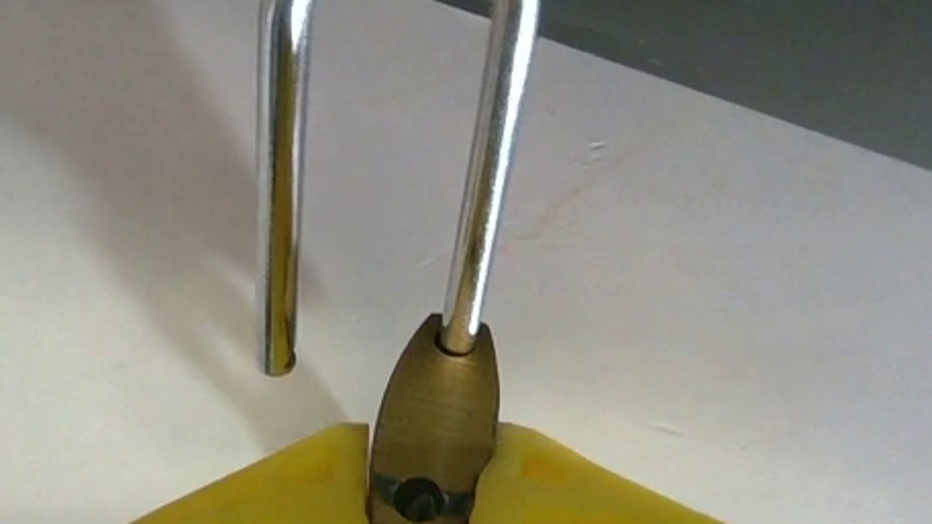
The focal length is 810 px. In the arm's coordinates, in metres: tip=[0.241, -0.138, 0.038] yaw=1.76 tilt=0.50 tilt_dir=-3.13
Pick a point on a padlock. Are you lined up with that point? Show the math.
Padlock: pixel (439, 392)
Where the gripper would land: (420, 474)
Error right in the picture ≈ 0.001 m
Error up in the picture ≈ 0.012 m
Picture right, in the arm's axes = (cos(yaw), sin(yaw)) = (cos(1.76), sin(1.76)) = (-0.188, 0.982)
Picture up, in the arm's axes = (-sin(yaw), cos(yaw)) = (-0.982, -0.188)
Move = error right · picture right + error up · picture up = 0.001 · (-0.188, 0.982) + 0.012 · (-0.982, -0.188) = (-0.012, -0.001) m
New position = tip + move = (0.241, -0.138) + (-0.012, -0.001) = (0.229, -0.139) m
Distance to move = √((-0.012)² + (-0.001)²) = 0.012 m
Lined up (within 0.02 m)? 0.012 < 0.02, so yes
